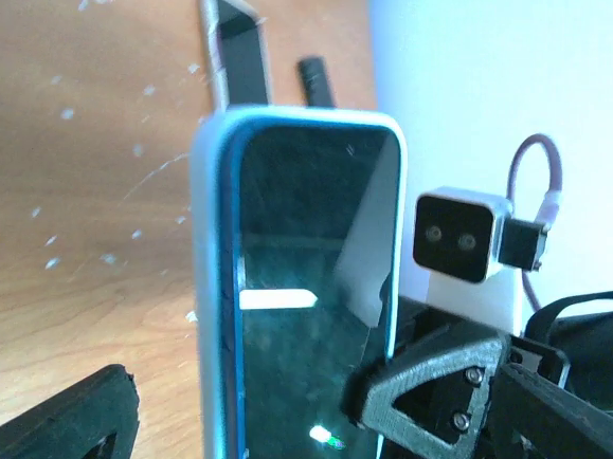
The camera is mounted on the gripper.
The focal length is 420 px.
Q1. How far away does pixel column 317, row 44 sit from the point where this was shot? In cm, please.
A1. 54.8

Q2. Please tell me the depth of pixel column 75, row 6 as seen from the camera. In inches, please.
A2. 9.5

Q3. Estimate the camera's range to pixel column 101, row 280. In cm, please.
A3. 24.0

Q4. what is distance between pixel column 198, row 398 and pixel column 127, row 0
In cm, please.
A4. 28.0

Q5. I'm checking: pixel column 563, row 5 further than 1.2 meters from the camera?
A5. Nope

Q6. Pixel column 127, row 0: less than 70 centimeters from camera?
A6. Yep

